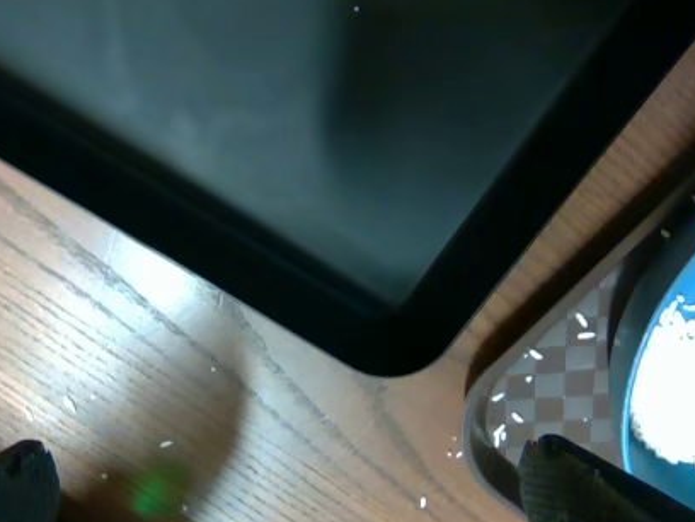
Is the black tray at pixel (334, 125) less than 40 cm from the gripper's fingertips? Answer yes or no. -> yes
